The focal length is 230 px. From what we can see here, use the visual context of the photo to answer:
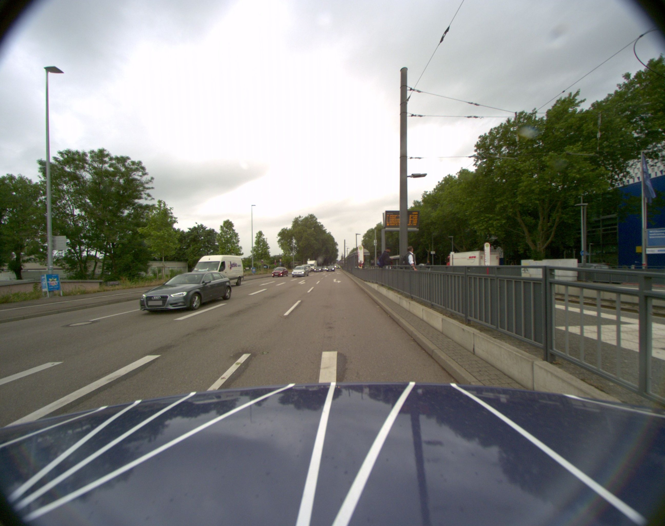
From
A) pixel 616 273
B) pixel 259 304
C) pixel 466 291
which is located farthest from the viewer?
pixel 616 273

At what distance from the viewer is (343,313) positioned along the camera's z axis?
783 centimetres

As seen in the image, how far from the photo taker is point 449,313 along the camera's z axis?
13.9 ft

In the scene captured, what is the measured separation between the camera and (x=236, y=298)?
12643 mm

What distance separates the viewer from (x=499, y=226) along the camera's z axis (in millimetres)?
29617

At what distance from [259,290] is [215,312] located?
7112mm

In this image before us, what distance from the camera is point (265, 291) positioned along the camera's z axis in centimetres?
1505

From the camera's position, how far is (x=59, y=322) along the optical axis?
7.95m

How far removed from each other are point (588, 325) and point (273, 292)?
13940 mm

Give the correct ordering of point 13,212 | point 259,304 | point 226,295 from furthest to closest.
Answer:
point 13,212, point 226,295, point 259,304

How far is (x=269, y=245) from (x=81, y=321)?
131 feet

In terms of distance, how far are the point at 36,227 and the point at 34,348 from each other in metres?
32.9

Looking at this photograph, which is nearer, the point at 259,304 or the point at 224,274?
the point at 259,304

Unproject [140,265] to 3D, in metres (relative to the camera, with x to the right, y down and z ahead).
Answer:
(-25.44, -0.05, 30.70)

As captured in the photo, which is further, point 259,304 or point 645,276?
point 645,276

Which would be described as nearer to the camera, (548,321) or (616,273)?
(548,321)

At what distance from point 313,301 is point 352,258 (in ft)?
68.6

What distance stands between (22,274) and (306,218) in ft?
190

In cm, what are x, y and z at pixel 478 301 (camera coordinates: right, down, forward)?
(212, 52, 343)

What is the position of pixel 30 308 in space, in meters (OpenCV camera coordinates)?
(-13.11, 1.85, 10.08)

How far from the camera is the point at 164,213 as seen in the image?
845 inches

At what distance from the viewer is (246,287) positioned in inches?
756

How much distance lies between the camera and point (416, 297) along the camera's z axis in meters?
6.09
